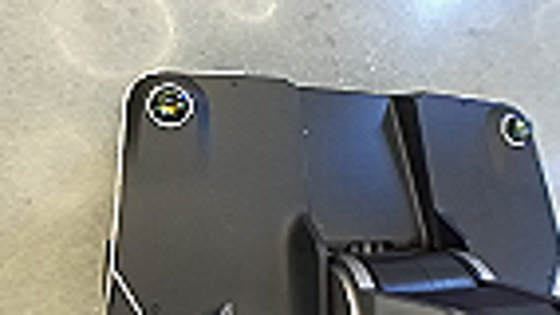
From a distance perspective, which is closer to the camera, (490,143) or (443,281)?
(443,281)

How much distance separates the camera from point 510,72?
0.989 m

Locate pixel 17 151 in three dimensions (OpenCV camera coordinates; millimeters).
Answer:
(-502, -11, 684)

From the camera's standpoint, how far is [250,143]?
0.463 meters

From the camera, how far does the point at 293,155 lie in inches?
18.56

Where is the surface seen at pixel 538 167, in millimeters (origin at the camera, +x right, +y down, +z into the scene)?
(423, 16, 586)

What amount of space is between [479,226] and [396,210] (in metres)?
0.124

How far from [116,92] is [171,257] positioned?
1.500ft

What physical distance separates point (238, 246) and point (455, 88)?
79.3 cm

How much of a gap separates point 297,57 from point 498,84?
1.929 ft

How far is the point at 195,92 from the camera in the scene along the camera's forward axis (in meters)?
0.454

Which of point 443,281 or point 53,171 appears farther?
point 53,171

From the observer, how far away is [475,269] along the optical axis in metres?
0.407

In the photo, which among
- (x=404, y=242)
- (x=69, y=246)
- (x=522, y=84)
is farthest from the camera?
(x=522, y=84)

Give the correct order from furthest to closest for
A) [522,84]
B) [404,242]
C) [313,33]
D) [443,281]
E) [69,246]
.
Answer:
[522,84]
[313,33]
[69,246]
[404,242]
[443,281]

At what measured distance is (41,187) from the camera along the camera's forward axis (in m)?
0.681

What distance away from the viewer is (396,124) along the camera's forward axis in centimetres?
58.0

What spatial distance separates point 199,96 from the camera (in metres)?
0.456

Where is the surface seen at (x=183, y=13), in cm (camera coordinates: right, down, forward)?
(-21.6, -32.3, 80.5)

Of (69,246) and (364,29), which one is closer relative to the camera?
(69,246)

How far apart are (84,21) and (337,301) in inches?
29.29

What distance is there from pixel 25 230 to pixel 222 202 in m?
0.469

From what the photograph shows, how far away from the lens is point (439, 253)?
16.56 inches
